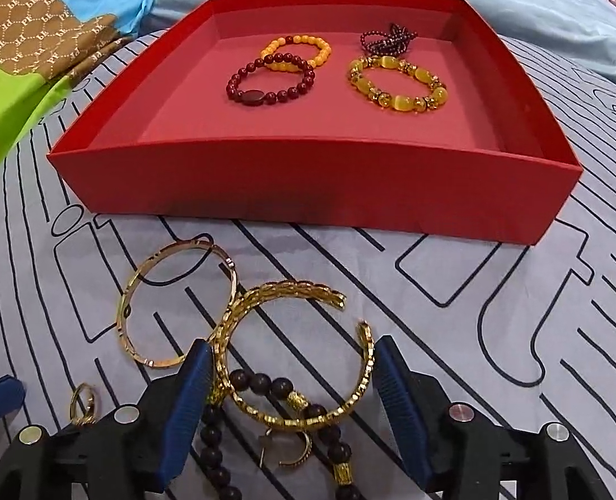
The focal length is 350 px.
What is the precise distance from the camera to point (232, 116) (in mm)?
214

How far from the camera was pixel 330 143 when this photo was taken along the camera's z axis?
0.112m

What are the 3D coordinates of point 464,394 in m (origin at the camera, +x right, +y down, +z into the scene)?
(0.059, 0.053, 0.112)

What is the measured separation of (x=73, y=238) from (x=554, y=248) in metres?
0.262

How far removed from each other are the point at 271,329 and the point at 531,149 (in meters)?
0.148

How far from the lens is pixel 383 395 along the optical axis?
10.3cm

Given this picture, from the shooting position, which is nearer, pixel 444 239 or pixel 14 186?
pixel 444 239

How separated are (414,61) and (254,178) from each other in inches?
7.74

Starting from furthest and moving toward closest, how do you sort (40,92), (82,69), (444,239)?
1. (82,69)
2. (40,92)
3. (444,239)

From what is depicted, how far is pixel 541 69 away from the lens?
0.241 m

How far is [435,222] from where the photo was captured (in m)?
0.139

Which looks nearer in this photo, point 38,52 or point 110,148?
point 110,148

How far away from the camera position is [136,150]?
127 millimetres

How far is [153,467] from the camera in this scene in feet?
0.195

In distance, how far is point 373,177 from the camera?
123 mm

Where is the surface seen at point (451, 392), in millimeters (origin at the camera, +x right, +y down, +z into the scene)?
(53, 52, 113)

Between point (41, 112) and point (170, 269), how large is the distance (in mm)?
345

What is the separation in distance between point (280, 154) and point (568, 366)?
0.475 ft

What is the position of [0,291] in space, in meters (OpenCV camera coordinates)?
(-0.195, 0.025, 0.155)

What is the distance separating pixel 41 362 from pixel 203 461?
103 millimetres

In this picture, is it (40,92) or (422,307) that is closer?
(422,307)

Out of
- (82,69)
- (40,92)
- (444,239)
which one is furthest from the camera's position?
(82,69)

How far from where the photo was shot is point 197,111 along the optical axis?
0.732 feet
